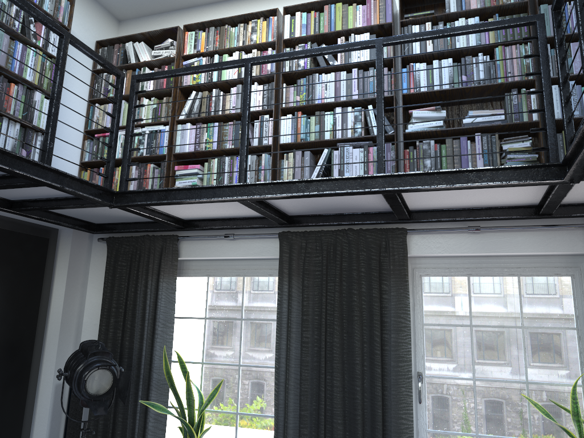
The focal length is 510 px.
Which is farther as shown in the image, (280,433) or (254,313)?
(254,313)

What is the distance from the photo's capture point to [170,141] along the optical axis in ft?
13.4

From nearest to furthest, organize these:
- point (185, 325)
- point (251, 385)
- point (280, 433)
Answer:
point (280, 433) → point (251, 385) → point (185, 325)

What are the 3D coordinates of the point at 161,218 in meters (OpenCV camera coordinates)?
(-0.98, 0.15, 3.80)

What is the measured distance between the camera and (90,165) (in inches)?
172

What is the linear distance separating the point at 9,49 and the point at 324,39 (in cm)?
221

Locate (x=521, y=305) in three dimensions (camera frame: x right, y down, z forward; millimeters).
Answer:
(1514, 704, 3334)

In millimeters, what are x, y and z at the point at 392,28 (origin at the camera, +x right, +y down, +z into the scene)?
(739, -1254, 3730)

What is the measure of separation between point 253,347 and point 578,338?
2.22m

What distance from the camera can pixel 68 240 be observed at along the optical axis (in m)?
4.18

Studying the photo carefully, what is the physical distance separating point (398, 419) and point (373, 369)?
13.0 inches

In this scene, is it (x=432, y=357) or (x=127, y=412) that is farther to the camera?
(x=127, y=412)

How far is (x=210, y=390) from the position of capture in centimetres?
390

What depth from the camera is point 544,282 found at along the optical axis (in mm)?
3337

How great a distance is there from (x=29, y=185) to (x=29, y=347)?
1657mm

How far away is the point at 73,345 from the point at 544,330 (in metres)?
3.55

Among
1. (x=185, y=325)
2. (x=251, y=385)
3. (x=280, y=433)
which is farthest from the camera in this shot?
(x=185, y=325)

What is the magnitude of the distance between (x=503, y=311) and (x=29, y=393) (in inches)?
138

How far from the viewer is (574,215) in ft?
10.4

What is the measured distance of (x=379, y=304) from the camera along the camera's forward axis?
3.39 meters

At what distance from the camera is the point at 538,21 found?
2669 millimetres

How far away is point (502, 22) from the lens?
2.73 m

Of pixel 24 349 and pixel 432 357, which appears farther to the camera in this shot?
pixel 24 349
